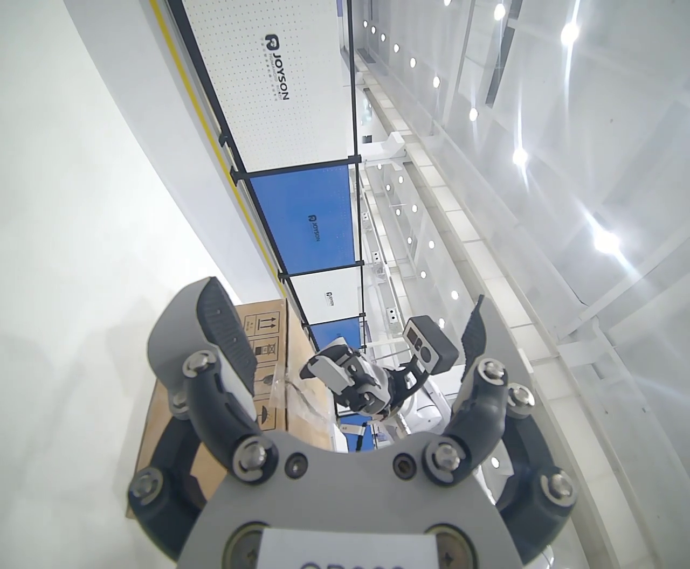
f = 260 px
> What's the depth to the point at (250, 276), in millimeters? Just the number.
2510
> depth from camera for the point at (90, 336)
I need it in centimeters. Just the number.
23.4
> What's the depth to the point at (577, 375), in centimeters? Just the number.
486.0
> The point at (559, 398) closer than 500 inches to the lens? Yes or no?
yes
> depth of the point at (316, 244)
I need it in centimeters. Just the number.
323.9
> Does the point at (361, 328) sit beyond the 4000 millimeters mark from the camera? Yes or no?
yes
